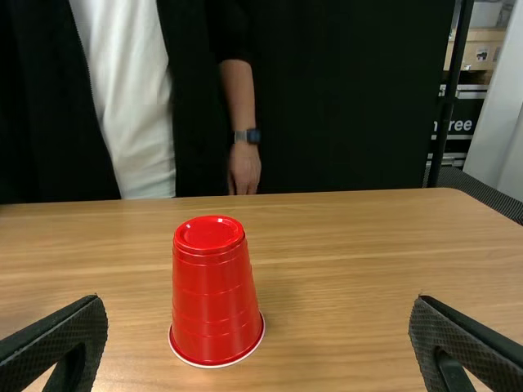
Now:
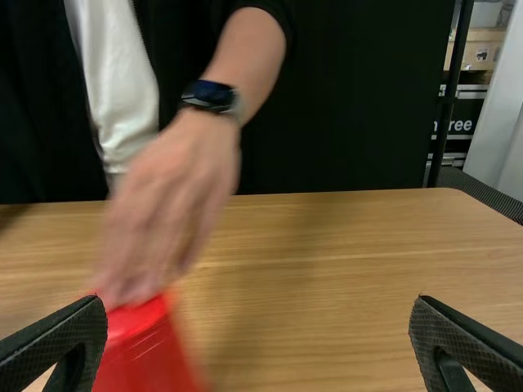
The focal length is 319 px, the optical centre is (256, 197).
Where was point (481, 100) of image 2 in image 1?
[481, 100]
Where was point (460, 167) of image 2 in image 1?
[460, 167]
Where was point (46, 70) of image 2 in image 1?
[47, 70]
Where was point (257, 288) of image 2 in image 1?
[258, 288]
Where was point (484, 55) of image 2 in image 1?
[484, 55]
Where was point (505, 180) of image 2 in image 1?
[505, 180]
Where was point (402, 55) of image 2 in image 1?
[402, 56]
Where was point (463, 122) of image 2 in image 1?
[463, 122]
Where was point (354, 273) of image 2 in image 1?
[354, 274]
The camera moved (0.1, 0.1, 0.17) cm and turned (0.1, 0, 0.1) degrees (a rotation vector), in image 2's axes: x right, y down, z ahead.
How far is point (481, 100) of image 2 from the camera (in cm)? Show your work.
In image 1: (481, 100)
Lens distortion: small
Corrected for the turn = (481, 100) rotated by (-0.1, 0, -0.1) degrees = (481, 100)
Disparity in x = 481 − 481 = 0 px, too small to triangulate
Estimated depth ≈ 201.2 cm
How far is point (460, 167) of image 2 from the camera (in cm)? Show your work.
In image 1: (460, 167)
Lens distortion: small
Corrected for the turn = (460, 167) rotated by (-0.1, 0, -0.1) degrees = (460, 167)
Disparity in x = 460 − 460 = 0 px, too small to triangulate
Estimated depth ≈ 214.7 cm
